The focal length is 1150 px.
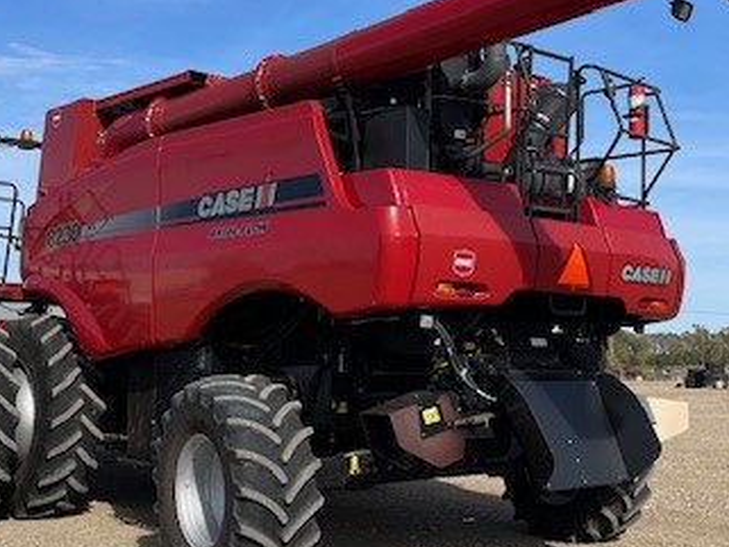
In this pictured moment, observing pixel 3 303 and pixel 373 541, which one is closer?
pixel 373 541

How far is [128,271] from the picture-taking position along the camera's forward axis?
7.98 meters

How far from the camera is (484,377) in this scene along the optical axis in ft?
22.1

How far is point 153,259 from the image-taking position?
7.71m

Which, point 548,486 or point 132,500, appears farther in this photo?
point 132,500

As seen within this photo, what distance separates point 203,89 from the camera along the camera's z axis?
27.1 feet

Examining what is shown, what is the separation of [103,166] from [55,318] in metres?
1.17

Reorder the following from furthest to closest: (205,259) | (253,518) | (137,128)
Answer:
(137,128)
(205,259)
(253,518)

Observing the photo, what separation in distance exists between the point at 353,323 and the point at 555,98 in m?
2.00

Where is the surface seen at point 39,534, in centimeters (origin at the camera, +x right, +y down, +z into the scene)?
(-217, 173, 792)

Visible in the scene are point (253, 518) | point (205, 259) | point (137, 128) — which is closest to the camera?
point (253, 518)

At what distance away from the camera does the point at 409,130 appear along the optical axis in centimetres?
666

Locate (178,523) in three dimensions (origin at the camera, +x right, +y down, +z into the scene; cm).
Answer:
(-105, 140, 665)

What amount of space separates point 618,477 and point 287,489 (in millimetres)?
1924

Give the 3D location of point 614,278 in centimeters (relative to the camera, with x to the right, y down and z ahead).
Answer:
(158, 3, 727)

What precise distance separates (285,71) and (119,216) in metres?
1.79

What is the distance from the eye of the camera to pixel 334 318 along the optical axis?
6.48 metres

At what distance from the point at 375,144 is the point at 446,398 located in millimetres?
1555

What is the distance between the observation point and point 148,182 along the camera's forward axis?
7.95 m

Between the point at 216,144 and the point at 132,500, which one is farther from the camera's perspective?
the point at 132,500

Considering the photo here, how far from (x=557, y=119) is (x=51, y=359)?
3887 mm

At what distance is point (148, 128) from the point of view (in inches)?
340

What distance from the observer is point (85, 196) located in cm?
877
